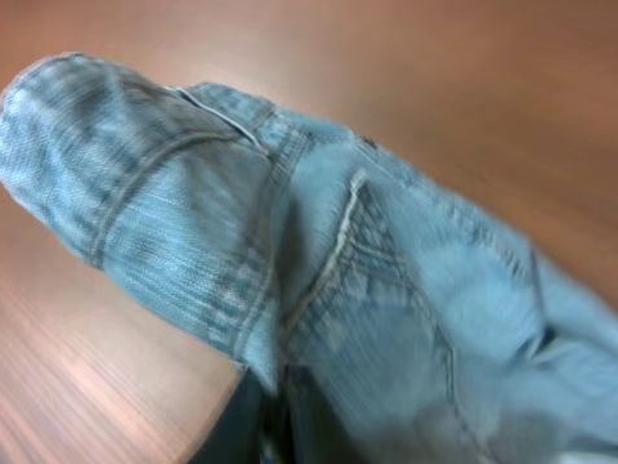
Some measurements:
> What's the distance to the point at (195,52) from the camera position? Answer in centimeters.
36.2 cm
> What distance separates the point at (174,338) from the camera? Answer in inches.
12.9 in
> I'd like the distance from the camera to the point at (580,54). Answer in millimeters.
293 mm
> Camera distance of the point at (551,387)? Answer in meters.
0.263 m
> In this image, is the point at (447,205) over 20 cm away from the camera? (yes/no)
yes
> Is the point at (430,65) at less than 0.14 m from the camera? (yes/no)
no
